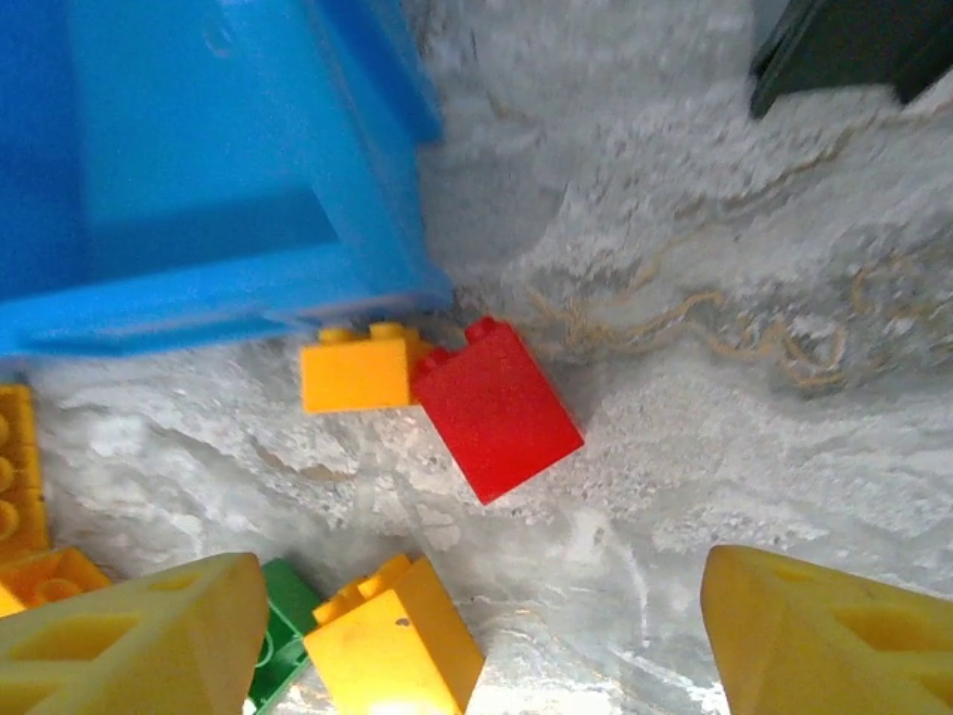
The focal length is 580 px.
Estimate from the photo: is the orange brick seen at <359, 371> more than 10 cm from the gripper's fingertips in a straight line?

Nope.

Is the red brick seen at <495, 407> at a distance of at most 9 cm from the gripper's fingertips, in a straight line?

Yep.

